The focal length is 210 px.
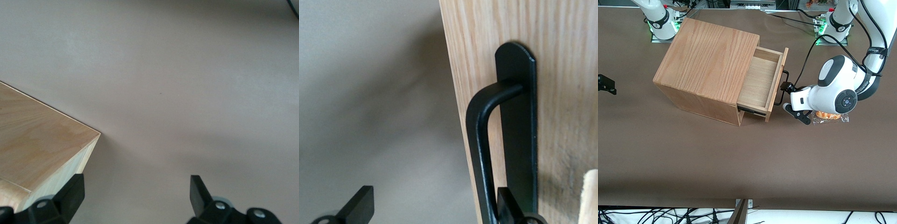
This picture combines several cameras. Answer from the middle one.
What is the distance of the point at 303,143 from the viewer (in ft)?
1.006

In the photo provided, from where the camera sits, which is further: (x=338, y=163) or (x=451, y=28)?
(x=338, y=163)

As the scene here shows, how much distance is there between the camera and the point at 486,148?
12.6 centimetres

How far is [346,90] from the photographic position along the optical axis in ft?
1.012

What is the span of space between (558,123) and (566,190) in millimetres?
45

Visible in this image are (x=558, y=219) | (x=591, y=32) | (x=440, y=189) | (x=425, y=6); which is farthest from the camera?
(x=440, y=189)

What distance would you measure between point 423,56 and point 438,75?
43 millimetres

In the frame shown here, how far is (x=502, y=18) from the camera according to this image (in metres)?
0.124

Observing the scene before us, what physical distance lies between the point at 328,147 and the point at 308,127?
0.043m

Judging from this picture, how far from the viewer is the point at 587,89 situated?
0.096m

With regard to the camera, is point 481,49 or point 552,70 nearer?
point 552,70

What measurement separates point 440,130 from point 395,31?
0.194m

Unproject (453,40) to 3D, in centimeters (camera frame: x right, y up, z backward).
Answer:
(0.5, 6.0, -17.5)

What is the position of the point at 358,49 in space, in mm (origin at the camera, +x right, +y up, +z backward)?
(-129, 90, -297)

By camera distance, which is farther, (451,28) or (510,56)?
(451,28)

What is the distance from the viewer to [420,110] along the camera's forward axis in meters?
0.373

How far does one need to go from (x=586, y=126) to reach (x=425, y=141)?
1.055 ft

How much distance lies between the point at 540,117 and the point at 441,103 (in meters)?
0.272

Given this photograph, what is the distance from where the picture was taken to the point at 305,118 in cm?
29.7

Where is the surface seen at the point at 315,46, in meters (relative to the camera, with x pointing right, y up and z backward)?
(-0.175, 0.087, -0.275)

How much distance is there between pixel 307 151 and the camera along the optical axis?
1.023ft

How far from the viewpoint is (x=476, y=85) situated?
0.169m

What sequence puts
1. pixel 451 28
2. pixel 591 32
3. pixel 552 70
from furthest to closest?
pixel 451 28, pixel 552 70, pixel 591 32
